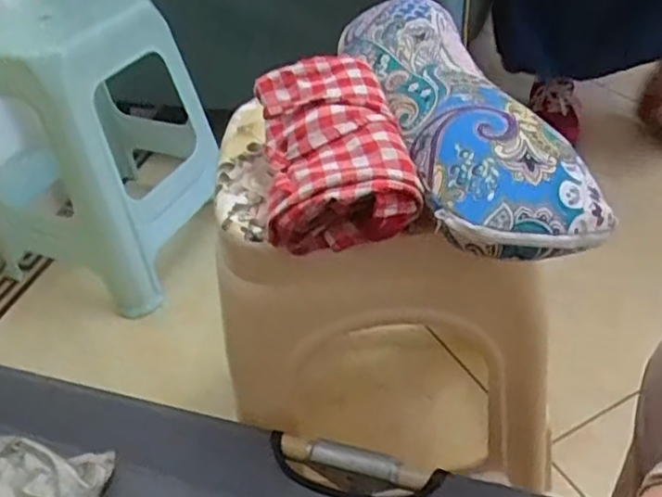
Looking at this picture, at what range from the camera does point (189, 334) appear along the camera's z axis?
106.1 centimetres

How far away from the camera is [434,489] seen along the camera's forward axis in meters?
0.533

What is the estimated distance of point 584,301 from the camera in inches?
44.03

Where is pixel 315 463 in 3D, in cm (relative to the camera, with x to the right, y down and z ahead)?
(-1.4, 18.9, 56.8)

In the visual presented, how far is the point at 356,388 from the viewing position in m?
0.921

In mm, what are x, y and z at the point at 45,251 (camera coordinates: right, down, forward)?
(-491, 6, 1107)

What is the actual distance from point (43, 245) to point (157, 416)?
1.999 ft

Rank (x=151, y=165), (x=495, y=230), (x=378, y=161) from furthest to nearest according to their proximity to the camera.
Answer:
(x=151, y=165)
(x=378, y=161)
(x=495, y=230)

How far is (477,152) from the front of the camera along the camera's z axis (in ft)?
1.505

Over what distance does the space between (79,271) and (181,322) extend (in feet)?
0.670

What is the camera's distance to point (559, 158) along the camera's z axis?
1.492 feet

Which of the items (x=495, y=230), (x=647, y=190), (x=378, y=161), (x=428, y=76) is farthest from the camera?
(x=647, y=190)

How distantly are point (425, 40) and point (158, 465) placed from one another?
0.463 metres

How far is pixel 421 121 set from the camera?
513 mm

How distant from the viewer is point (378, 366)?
0.909m

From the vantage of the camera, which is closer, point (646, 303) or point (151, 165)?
point (646, 303)

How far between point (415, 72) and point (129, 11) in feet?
1.977

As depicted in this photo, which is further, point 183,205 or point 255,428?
point 183,205

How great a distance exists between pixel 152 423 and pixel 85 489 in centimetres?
8.1

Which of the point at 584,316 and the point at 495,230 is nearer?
the point at 495,230

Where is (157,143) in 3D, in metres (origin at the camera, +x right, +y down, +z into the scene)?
(-0.354, -0.214, 1.310)

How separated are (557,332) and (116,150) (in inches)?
37.63

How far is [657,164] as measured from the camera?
1105 millimetres
